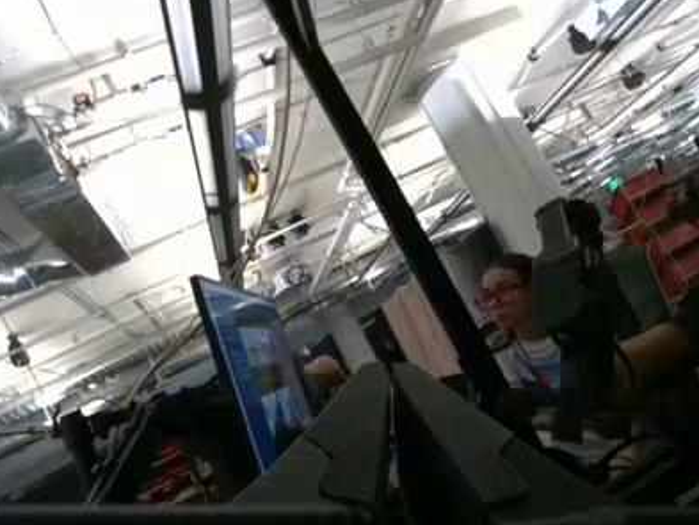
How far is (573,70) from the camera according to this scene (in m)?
4.222

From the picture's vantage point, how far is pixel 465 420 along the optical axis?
7.8cm

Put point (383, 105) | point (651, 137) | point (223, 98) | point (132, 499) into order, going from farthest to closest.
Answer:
point (651, 137) → point (383, 105) → point (223, 98) → point (132, 499)

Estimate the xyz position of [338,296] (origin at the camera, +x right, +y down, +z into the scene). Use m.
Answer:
(-0.097, 0.300, 5.049)

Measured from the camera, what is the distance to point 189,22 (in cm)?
187.2

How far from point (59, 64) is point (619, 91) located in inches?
160.16

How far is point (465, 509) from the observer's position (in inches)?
2.49

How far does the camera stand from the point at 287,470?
0.064m

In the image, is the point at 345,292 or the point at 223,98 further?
the point at 345,292

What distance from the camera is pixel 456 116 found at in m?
3.752

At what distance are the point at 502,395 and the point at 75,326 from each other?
15.811 feet

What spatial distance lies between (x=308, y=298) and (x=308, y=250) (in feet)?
1.443

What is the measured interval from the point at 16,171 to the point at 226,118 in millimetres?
1017

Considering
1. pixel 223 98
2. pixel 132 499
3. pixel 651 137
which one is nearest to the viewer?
pixel 132 499

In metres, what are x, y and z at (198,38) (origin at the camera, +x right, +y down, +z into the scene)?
(-0.507, -0.749, 1.943)

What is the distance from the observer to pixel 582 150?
15.415ft

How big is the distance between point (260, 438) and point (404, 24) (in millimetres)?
2856

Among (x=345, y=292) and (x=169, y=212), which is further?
(x=345, y=292)

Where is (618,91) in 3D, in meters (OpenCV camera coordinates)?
(2.135, -1.356, 4.666)

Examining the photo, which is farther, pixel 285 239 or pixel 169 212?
pixel 285 239

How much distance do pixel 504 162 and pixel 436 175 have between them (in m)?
1.257

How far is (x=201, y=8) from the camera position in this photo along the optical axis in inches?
72.30

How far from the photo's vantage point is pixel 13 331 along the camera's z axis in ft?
14.344
